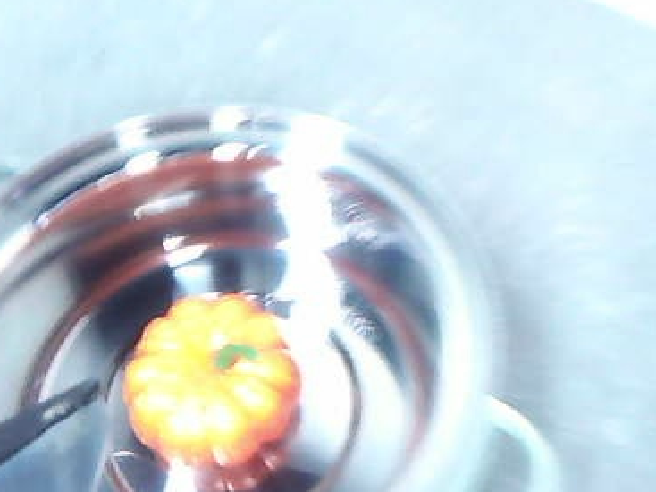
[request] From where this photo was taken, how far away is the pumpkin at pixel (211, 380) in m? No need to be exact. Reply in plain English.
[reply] The camera sees the pumpkin at pixel (211, 380) at a depth of 0.36 m.
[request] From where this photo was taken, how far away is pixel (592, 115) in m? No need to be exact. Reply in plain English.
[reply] The camera sees pixel (592, 115) at a depth of 0.58 m.
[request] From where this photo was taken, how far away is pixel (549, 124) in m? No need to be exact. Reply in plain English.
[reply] The camera sees pixel (549, 124) at a depth of 0.57 m.
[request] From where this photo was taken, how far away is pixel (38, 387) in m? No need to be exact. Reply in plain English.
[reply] The camera sees pixel (38, 387) at a depth of 0.40 m.
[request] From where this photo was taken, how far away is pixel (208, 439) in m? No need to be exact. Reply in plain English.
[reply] The camera sees pixel (208, 439) at a depth of 0.36 m.
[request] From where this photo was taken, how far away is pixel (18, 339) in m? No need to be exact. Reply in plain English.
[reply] The camera sees pixel (18, 339) at a depth of 0.39 m.
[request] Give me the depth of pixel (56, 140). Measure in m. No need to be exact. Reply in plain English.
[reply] The camera sees pixel (56, 140) at a depth of 0.56 m.
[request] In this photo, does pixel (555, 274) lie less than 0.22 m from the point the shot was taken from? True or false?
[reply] False.
